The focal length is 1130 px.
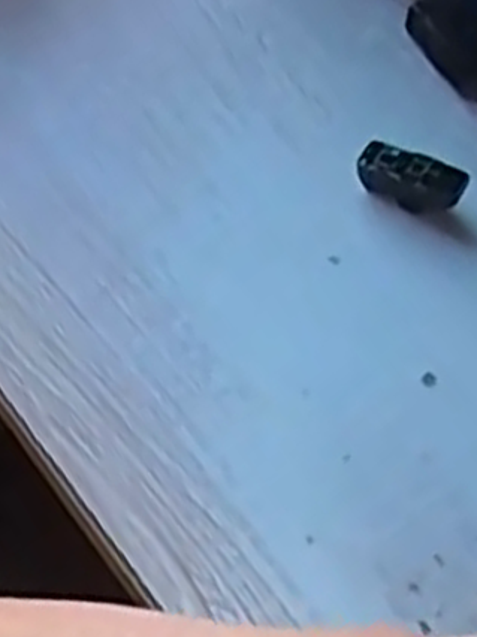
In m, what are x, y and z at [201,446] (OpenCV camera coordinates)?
(-0.014, 0.048, 0.431)

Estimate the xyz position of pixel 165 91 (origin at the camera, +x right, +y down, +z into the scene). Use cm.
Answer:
(-3.4, -10.5, 51.7)

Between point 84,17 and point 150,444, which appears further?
point 84,17

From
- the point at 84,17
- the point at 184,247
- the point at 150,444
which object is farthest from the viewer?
the point at 84,17

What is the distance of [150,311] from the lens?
464 mm

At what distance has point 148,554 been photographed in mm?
412

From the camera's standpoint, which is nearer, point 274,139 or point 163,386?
point 163,386

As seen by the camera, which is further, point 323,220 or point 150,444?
point 323,220

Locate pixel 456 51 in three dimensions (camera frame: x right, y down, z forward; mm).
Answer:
(103, -126, 532)

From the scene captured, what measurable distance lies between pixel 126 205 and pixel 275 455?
0.132m

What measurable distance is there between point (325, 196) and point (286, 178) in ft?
0.064

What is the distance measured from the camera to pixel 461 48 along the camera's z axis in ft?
1.741

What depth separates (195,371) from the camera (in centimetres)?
44.9

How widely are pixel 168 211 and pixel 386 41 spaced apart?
147mm

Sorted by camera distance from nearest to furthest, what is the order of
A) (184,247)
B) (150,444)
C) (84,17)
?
(150,444) → (184,247) → (84,17)

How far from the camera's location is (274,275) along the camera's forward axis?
0.472 m

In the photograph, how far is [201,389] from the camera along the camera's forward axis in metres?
0.445

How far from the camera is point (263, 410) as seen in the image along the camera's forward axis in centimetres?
44.0

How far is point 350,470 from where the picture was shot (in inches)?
16.91

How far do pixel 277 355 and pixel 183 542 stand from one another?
85 millimetres

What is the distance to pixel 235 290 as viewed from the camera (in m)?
0.469

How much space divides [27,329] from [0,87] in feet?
0.441

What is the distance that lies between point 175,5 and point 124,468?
0.242 m
